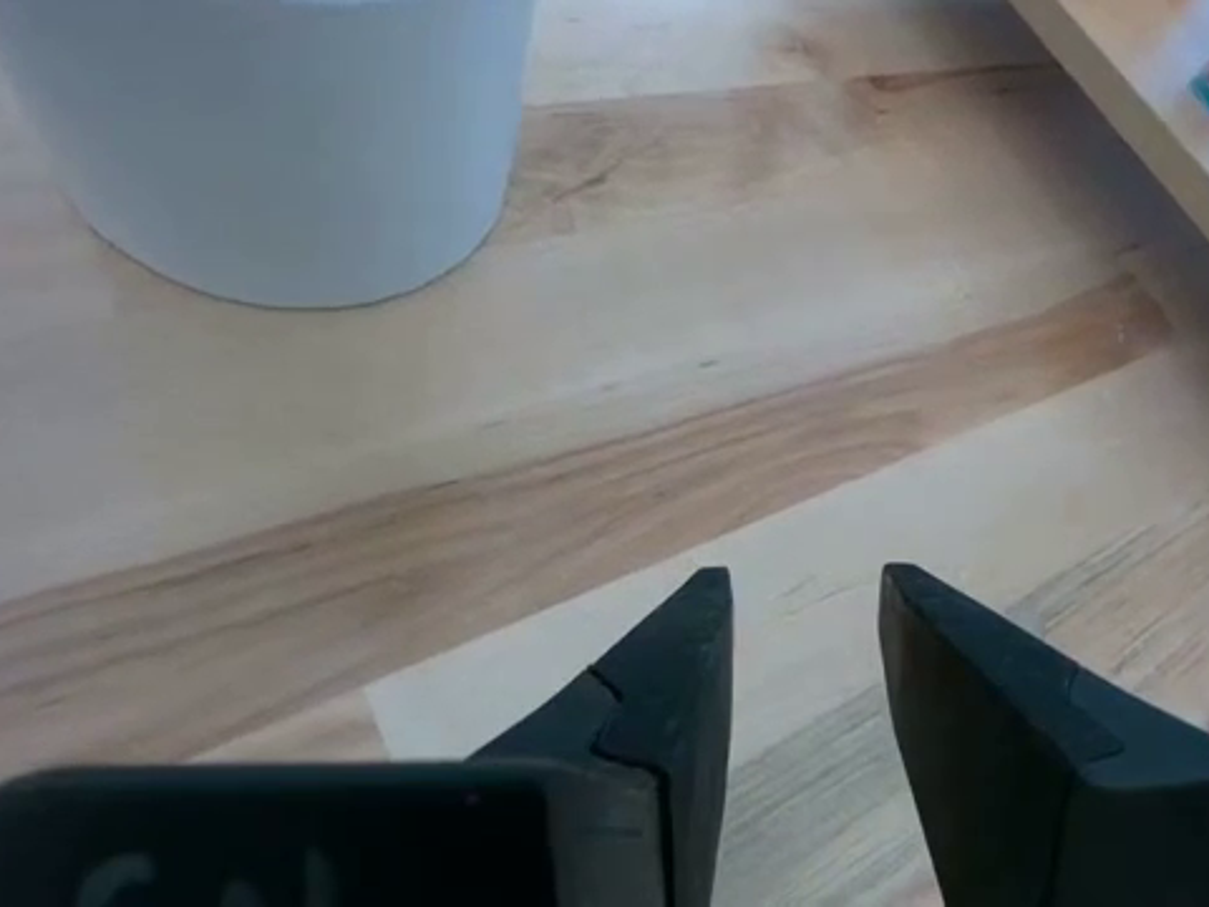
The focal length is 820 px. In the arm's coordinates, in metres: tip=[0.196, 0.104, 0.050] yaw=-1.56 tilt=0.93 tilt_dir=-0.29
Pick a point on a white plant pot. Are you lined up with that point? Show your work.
White plant pot: pixel (278, 134)
Spot straight below the gripper: (671, 705)
Error right in the picture ≈ -0.084 m
Error up in the picture ≈ 0.072 m
Picture right, in the arm's axes = (cos(yaw), sin(yaw)) = (cos(-1.56), sin(-1.56)) = (0.011, -1.000)
Picture up, in the arm's axes = (-sin(yaw), cos(yaw)) = (1.000, 0.011)
Move = error right × picture right + error up × picture up = -0.084 × (0.011, -1.000) + 0.072 × (1.000, 0.011) = (0.071, 0.085) m
New position = tip + move = (0.196, 0.104) + (0.071, 0.085) = (0.267, 0.189) m
Distance to move = √(0.071² + 0.085²) = 0.111 m
Lined up (within 0.02 m)? 0.111 ≥ 0.02, so no
